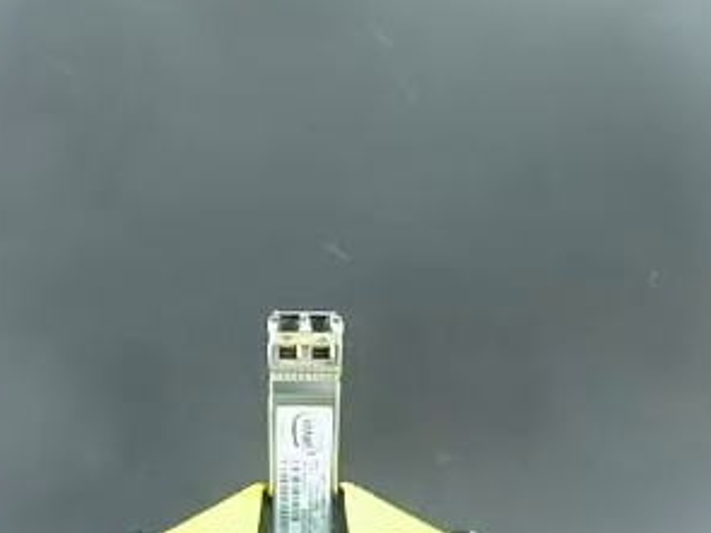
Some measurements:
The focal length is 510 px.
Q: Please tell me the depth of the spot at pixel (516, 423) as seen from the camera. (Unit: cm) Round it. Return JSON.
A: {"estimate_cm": 14}
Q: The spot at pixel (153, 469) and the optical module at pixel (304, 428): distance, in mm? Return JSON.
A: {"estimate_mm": 62}
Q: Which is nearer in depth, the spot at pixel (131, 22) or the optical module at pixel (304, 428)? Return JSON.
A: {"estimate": "optical module at pixel (304, 428)"}
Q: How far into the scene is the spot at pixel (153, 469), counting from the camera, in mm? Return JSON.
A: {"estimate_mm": 128}
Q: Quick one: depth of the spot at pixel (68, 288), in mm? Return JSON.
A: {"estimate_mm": 136}
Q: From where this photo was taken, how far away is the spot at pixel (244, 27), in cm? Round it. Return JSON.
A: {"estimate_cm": 15}
